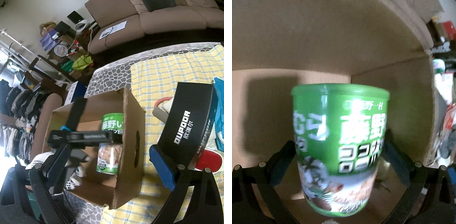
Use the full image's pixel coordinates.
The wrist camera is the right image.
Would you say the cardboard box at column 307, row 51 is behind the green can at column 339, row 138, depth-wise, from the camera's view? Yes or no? Yes.
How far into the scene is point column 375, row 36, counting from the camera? 2.9 inches.
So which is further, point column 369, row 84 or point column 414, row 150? Point column 369, row 84.
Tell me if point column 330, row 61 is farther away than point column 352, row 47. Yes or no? Yes.
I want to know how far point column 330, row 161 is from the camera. 2.6 inches.
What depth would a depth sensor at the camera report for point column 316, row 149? 2.6 inches.
